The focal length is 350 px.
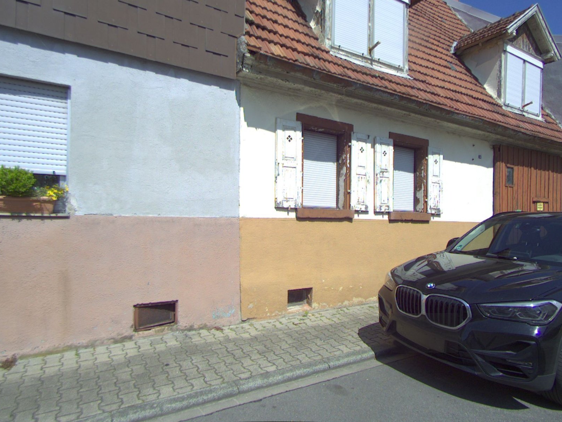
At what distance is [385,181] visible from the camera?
6.04 metres

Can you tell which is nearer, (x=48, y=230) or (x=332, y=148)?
(x=48, y=230)

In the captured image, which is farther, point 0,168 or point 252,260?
point 252,260

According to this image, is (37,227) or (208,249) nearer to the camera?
(37,227)

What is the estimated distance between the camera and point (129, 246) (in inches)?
154

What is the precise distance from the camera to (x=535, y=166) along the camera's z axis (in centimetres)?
874

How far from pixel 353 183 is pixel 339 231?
811mm

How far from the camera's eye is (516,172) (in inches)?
327

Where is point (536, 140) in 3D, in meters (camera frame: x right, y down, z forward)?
(6.18, -1.63, 8.39)

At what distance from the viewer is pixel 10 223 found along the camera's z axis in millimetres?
3378

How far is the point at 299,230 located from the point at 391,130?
104 inches

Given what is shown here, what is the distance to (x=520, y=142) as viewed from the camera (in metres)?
8.34

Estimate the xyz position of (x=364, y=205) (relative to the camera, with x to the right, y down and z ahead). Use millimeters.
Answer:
(1405, -85, 5814)

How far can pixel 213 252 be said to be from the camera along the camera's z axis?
4.42 metres

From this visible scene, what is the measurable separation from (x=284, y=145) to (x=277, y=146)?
116mm

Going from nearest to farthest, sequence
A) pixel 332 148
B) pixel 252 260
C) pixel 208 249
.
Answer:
pixel 208 249 → pixel 252 260 → pixel 332 148

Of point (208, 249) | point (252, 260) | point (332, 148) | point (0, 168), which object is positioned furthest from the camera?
point (332, 148)

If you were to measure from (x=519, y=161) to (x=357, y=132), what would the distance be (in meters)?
5.24

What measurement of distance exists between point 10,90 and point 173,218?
2.01 meters

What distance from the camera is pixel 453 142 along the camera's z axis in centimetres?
713

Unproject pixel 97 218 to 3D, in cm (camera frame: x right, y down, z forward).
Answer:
(-201, 8, 377)

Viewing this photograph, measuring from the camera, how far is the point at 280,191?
4.95 m

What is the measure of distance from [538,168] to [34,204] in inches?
417
